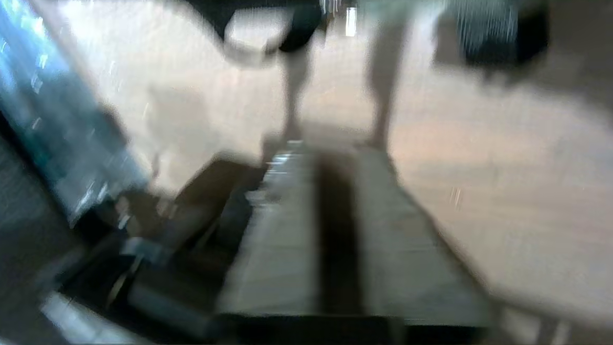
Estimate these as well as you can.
In terms of distance from the camera, does the surface at 127,195 exceed the surface at 192,335? Answer yes or no.
Answer: yes
For this image, is the camera closer to the surface at 12,120 or not, when compared with the surface at 522,258? Answer yes or no.
Answer: no
The surface at 89,51 — depth in cm? Leave out the unit.
Answer: 46.7
Report the point-to-point distance between the surface at 12,120 and the surface at 127,195. (Unit: cm) Leave out the unit.
Answer: 25.4
Check whether the distance from the camera to the surface at 601,108 exceeds 10 cm. Answer yes or no.
Answer: yes
What distance is the surface at 422,97 from the camera at in cm? Leave out the unit.
Answer: 30.9
